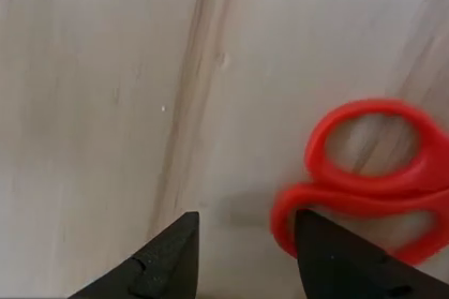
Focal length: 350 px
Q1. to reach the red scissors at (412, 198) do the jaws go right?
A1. Yes

